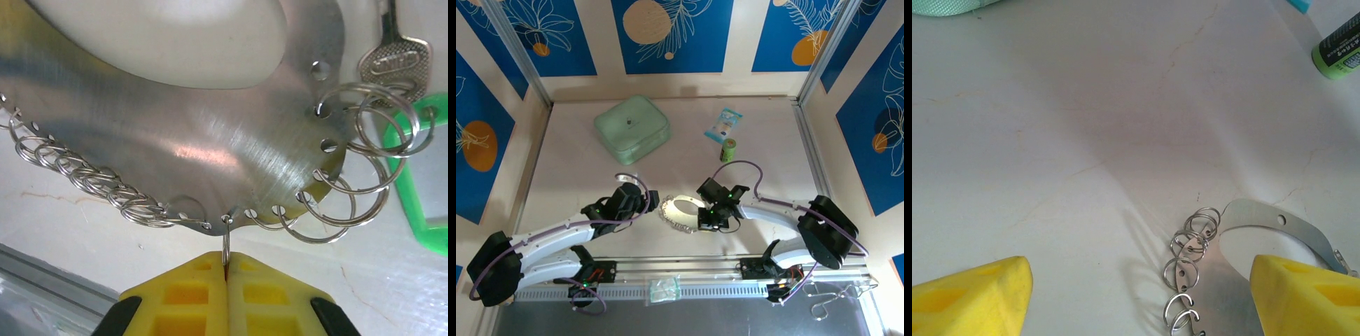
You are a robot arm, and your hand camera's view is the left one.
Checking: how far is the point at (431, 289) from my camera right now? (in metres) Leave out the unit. 0.087
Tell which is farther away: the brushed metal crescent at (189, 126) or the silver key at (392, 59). brushed metal crescent
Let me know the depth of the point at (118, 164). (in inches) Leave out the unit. 4.1
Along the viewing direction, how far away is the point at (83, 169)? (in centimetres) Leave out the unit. 11.2
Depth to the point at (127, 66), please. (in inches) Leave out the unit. 3.6
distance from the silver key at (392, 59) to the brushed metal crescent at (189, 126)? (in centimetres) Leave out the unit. 5.6
